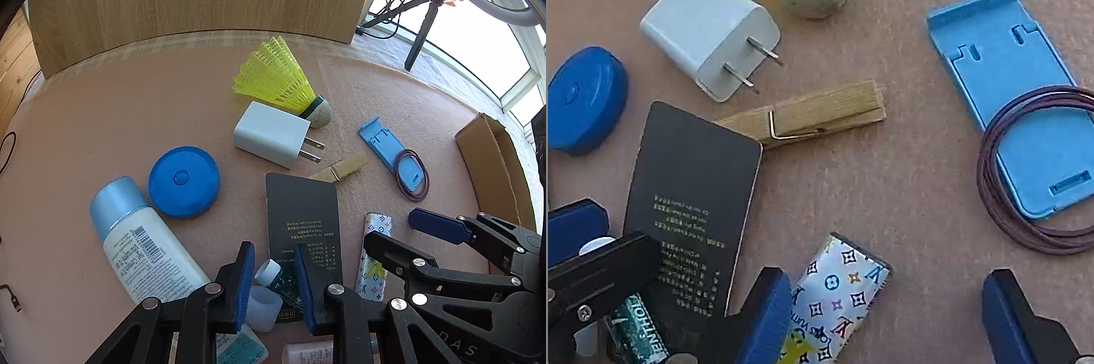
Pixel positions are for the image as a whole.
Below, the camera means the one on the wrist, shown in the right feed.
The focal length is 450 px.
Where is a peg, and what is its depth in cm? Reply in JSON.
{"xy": [810, 112], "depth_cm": 13.7}
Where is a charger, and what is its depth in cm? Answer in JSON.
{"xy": [708, 29], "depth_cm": 14.3}
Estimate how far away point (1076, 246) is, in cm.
12.1
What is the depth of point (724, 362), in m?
0.078
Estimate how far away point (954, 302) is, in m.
0.124
